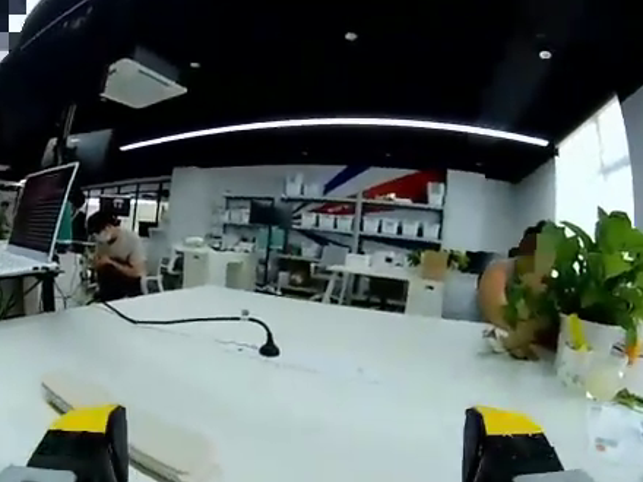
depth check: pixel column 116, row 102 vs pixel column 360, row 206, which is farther pixel column 360, row 206
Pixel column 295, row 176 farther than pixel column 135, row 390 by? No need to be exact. 4.9 meters
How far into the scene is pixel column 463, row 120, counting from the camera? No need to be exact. 3.3 meters
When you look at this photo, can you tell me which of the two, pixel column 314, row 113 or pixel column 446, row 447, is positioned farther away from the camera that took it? pixel column 314, row 113
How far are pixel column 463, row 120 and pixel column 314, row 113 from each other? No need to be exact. 1.8 meters
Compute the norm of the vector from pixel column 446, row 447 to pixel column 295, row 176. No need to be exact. 5.1 meters
